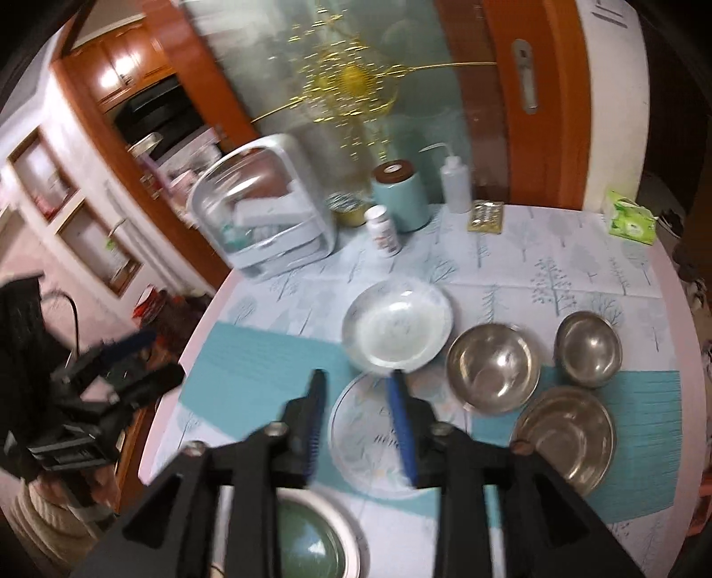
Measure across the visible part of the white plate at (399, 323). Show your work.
True span ≈ 17.8 cm
Opposite edges: (341, 327), (451, 327)
Span in the image = 451 - 341 = 110 px
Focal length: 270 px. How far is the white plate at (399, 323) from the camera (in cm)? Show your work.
Distance = focal length * true span / span in the image = 270 * 17.8 / 110 = 43.7 cm
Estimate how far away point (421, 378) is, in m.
0.379
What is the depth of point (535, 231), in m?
0.454
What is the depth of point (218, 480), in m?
0.066
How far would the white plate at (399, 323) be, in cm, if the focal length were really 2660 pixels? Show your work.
Distance = focal length * true span / span in the image = 2660 * 17.8 / 110 = 430.4 cm
